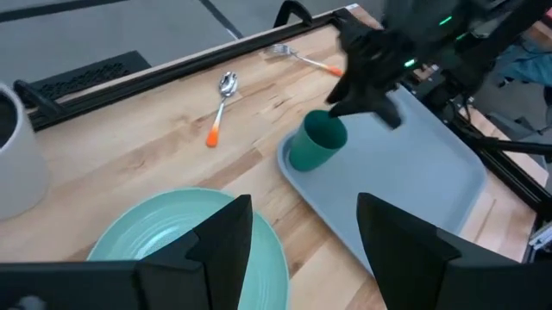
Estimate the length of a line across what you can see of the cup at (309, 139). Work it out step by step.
Real size ≈ 6.6 cm
Edges: (297, 132), (333, 154)
Apparent size = sqrt((333 - 297)^2 + (154 - 132)^2) = 42 px
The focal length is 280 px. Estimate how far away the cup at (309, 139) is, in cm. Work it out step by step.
Depth = focal length * real size / apparent size = 280 * 6.6 / 42 = 44.0 cm
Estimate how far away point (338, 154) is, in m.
0.56
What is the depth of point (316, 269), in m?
0.44
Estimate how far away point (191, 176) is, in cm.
44.7
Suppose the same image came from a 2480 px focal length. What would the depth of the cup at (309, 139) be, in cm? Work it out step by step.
Depth = focal length * real size / apparent size = 2480 * 6.6 / 42 = 389.7 cm
